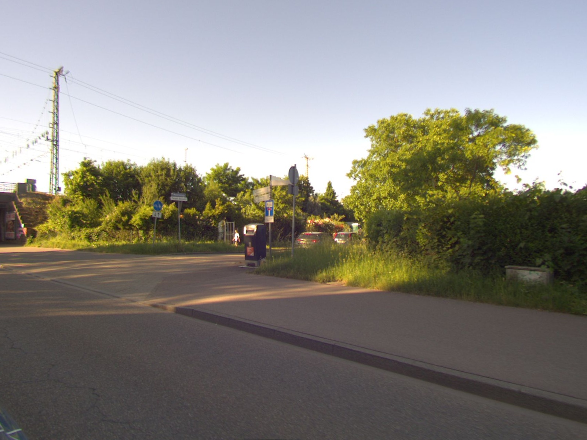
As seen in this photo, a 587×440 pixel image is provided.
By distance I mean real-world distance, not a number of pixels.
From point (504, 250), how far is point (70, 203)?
43.7 m

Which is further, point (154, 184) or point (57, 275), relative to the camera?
point (154, 184)

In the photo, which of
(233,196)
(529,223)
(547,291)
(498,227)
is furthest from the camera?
(233,196)

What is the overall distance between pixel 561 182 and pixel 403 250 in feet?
14.1

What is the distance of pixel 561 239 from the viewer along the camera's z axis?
7.50 meters

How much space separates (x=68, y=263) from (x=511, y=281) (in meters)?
17.5

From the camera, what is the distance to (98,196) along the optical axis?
137 ft

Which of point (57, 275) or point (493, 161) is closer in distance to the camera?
point (493, 161)

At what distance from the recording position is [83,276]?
1238cm

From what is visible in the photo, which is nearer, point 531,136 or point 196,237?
point 531,136

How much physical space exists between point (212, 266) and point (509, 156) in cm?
1082

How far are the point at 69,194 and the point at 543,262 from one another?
44141 mm

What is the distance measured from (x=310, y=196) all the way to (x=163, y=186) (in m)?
38.6

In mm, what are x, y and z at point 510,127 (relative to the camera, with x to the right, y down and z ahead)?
(5971, -2494, 10433)

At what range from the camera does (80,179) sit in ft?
132

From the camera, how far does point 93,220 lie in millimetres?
35343

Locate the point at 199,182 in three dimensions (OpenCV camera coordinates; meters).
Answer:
(-11.98, -4.59, 45.83)

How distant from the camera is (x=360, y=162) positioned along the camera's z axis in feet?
130

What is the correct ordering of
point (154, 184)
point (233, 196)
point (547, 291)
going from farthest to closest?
point (233, 196)
point (154, 184)
point (547, 291)

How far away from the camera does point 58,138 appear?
45.4 meters

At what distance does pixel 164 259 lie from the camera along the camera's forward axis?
1889cm

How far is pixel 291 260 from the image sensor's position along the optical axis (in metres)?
11.9

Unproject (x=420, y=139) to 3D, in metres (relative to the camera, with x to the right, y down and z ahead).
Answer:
(12.33, -7.58, 36.25)
